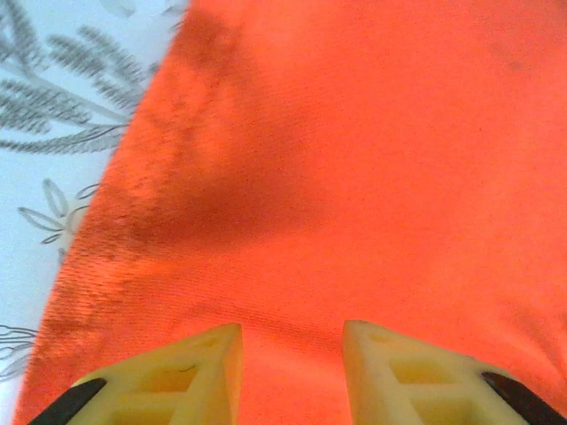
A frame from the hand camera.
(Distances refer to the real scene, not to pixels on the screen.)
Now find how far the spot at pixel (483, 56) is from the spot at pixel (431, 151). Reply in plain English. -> Between the spot at pixel (431, 151) and the spot at pixel (483, 56), the distance is 6.9 centimetres.
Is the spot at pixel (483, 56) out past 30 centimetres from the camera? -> No.
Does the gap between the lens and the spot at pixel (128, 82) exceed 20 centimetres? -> No.
